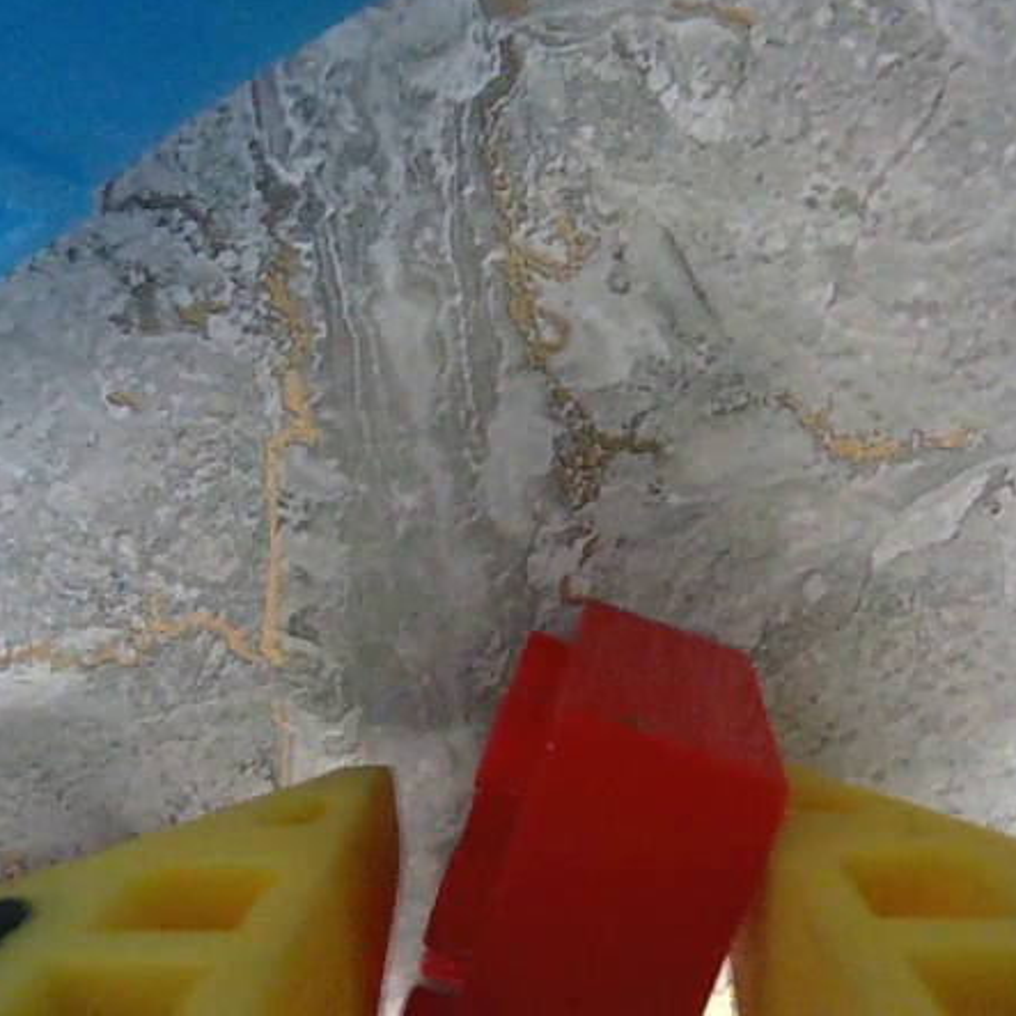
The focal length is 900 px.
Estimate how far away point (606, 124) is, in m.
0.093
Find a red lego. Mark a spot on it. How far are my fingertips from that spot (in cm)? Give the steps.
Where the fingertips would meet: pixel (559, 805), depth ≈ 9.3 cm
Red lego: pixel (615, 767), depth ≈ 7.1 cm
Ahead = object depth − fingertip depth = 7.1 − 9.3 = -2.2 cm
Right of the fingertips ≈ 0.4 cm
Down from the fingertips ≈ -1.2 cm
Straight-line distance = √(ahead² + right² + down²) = √((-2.2)² + 0.4² + (-1.2)²) = 2.5 cm
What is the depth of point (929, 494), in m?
0.095
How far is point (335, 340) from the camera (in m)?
0.099
